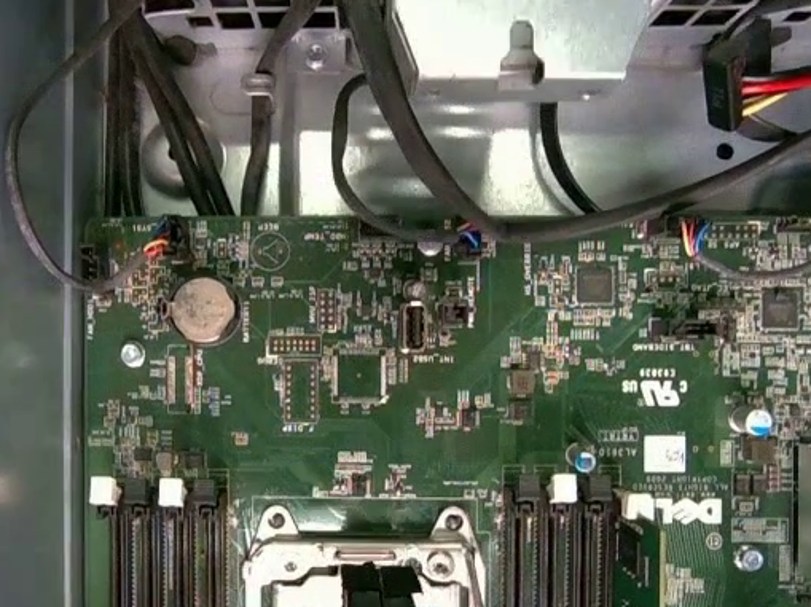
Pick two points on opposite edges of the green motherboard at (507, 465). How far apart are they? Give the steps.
True size ≈ 22.6 cm
Edge pixels: (86, 455), (798, 473)
Size in the image = √((798 - 86)² + (473 - 455)²) = 712 px
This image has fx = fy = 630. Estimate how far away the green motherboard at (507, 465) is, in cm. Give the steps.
Distance from the camera = focal length × true size / size in the image = 630 × 22.6 / 712 = 20.0 cm
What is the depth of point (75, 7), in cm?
19.6
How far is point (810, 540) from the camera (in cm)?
18.9
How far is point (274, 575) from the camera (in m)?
0.195
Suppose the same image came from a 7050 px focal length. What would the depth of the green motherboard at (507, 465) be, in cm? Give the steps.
Distance from the camera = focal length × true size / size in the image = 7050 × 22.6 / 712 = 223.8 cm
